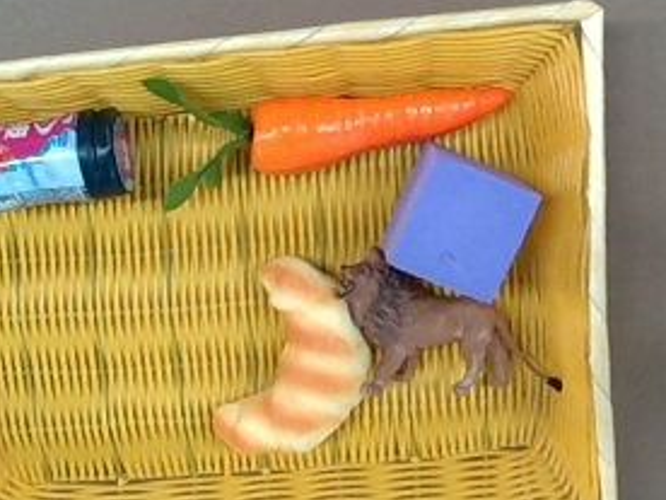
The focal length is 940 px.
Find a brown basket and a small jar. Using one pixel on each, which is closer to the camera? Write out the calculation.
Brown basket: at (59, 344), depth ~ 54.7 cm
Small jar: at (76, 155), depth ~ 47.7 cm
Compare the depths: 47.7 < 54.7
Closer: small jar
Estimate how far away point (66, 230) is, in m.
0.54
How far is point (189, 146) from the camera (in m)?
0.53
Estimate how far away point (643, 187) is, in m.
0.53
